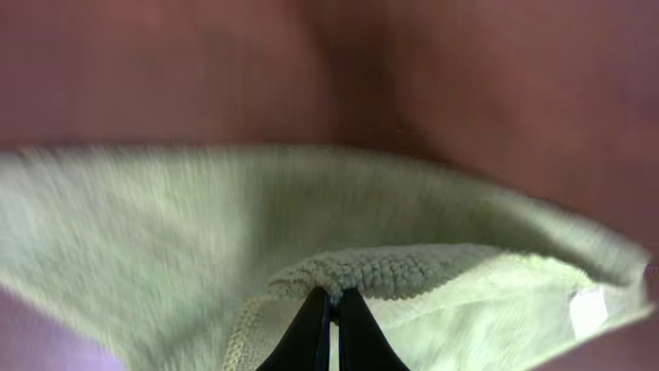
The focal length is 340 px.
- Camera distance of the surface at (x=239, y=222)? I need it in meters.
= 0.169
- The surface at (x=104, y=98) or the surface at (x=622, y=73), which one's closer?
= surface at (x=104, y=98)
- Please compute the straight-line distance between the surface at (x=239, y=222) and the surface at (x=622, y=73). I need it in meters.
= 0.291
